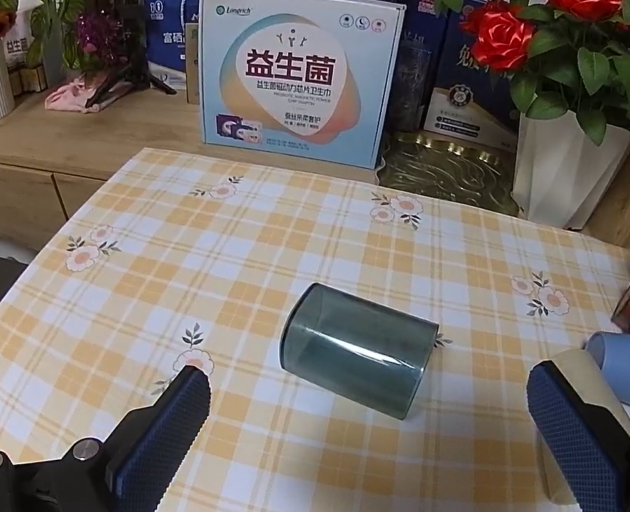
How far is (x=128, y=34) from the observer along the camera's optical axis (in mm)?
656

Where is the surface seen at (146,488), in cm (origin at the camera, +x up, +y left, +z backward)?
(-5.3, 4.1, -7.3)

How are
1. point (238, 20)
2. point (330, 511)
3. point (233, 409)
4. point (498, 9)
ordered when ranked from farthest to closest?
point (238, 20)
point (498, 9)
point (233, 409)
point (330, 511)

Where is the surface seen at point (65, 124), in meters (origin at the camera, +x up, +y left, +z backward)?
(0.259, 0.517, -0.646)

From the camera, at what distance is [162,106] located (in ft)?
2.29

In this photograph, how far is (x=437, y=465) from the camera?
230 millimetres

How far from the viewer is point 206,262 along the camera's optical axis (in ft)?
1.17

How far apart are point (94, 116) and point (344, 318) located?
0.71 m

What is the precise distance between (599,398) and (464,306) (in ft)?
0.51

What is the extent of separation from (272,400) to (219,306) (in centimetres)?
9.6

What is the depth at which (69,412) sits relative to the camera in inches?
9.16

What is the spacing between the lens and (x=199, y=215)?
40.8cm

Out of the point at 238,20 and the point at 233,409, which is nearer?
the point at 233,409

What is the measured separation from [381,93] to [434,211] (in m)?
0.17

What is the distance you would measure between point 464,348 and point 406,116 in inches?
17.44

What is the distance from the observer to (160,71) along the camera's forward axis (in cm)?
73.0

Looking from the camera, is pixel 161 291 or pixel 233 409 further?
pixel 161 291

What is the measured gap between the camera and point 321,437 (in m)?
0.24

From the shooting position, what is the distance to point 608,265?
0.40 meters

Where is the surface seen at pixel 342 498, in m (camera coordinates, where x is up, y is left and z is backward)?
(-0.153, -0.013, -0.213)

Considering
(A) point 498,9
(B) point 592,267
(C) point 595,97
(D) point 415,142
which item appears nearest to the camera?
(C) point 595,97

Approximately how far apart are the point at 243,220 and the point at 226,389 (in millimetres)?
193
